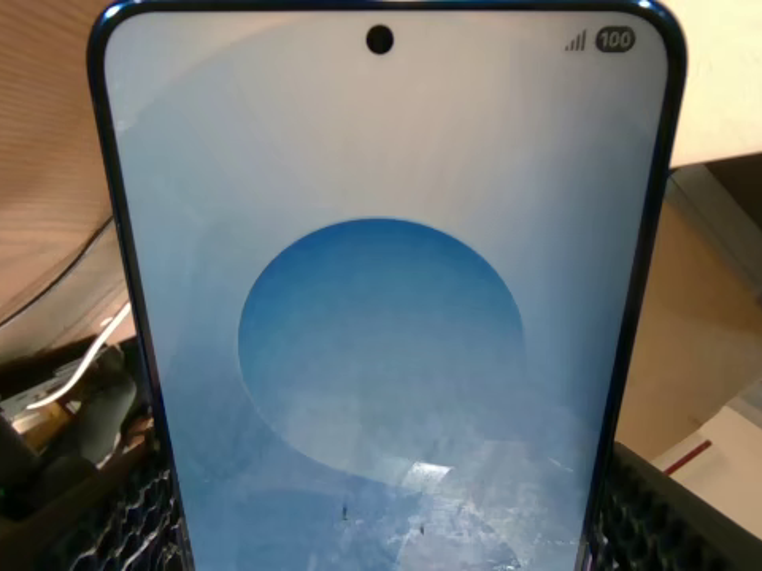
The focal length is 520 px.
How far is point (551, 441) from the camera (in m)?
0.08
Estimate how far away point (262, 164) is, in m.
0.07
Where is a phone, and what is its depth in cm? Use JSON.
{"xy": [388, 159], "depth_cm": 6.6}
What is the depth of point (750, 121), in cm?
55.7
